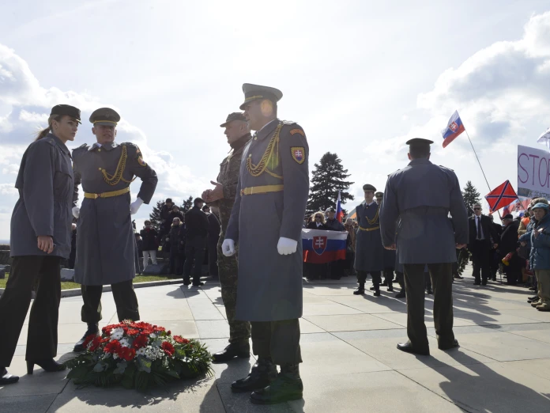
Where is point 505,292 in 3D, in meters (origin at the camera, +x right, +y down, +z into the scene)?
(5.22, 1.94, 10.48)

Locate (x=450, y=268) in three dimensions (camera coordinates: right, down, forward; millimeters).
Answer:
(1763, 625, 4658)

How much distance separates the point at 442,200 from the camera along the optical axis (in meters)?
4.58

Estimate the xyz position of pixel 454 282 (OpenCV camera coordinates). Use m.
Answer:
(5.18, 2.17, 13.31)

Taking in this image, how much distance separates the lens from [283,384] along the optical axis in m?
3.01

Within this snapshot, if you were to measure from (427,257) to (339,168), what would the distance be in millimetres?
63748

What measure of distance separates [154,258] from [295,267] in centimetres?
1354

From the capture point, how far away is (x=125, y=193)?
14.5ft

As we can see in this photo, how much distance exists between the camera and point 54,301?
12.7ft

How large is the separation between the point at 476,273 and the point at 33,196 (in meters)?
11.4

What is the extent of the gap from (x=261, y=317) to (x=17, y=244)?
6.60 ft

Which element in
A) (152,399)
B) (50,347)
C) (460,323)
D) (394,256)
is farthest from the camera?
(394,256)

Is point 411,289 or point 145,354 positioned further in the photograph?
point 411,289

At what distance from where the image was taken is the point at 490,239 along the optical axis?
12691 mm

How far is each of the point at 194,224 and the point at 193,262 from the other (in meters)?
1.15

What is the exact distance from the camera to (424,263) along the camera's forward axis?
4.48 m

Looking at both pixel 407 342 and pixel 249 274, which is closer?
pixel 249 274

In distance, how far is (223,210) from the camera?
4.45 meters

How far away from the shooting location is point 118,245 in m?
4.24

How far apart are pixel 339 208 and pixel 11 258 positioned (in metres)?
15.4

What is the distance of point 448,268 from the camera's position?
4.64 meters

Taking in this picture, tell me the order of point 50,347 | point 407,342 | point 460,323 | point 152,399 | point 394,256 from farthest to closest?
point 394,256 → point 460,323 → point 407,342 → point 50,347 → point 152,399

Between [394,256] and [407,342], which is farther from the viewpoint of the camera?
[394,256]
